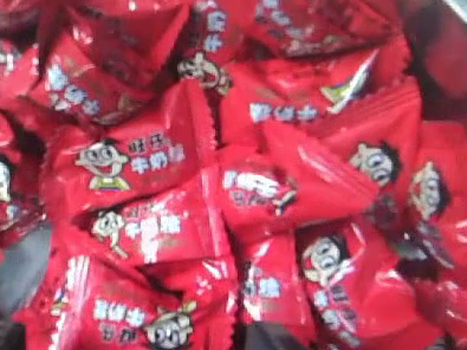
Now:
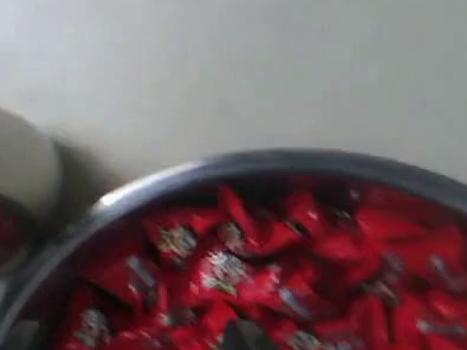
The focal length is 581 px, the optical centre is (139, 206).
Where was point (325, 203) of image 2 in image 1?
out of view
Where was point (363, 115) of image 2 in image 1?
out of view
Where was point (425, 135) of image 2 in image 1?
out of view
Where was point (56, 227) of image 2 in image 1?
out of view
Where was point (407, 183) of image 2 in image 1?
out of view
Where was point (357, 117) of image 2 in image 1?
out of view
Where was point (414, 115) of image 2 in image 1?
out of view
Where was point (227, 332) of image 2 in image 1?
on the gripper
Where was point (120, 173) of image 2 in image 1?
out of view
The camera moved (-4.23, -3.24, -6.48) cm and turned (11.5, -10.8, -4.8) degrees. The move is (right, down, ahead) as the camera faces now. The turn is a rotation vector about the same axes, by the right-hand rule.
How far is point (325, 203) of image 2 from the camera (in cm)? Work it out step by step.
Same point in image 1: out of view, so can't triangulate
Depth by eye ≈ 19.7 cm
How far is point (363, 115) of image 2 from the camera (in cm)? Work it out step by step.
Same point in image 1: out of view, so can't triangulate
Depth by eye ≈ 20.6 cm
